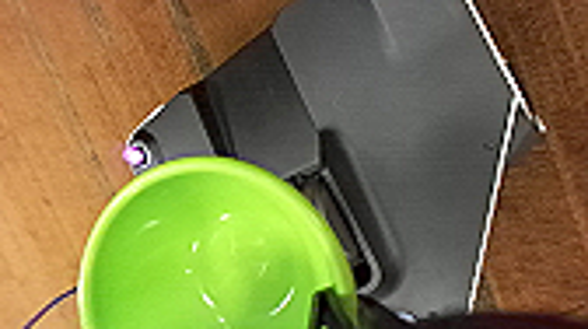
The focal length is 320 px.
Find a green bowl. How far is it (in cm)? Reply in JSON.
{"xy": [215, 250], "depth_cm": 16.7}
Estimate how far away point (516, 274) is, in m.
0.659
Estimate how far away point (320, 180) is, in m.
0.405
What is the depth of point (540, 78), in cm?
55.3
